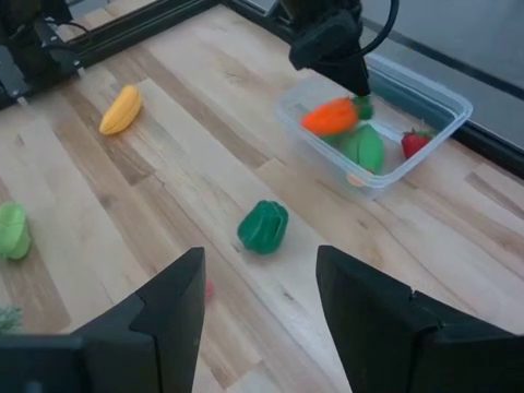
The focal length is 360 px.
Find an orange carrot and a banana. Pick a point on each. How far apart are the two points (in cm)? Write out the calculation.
Orange carrot: pixel (332, 119), depth ≈ 41.6 cm
Banana: pixel (121, 114), depth ≈ 50.6 cm
Offset in the image plane ≈ 27.6 cm
Depth offset = 50.6 − 41.6 = 9.0 cm
Total distance = √(offset in the image plane² + depth offset²) = √(27.6² + 9.0²) = 29.0 cm
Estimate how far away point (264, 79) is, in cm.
55.4
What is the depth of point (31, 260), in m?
0.410
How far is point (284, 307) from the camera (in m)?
0.352
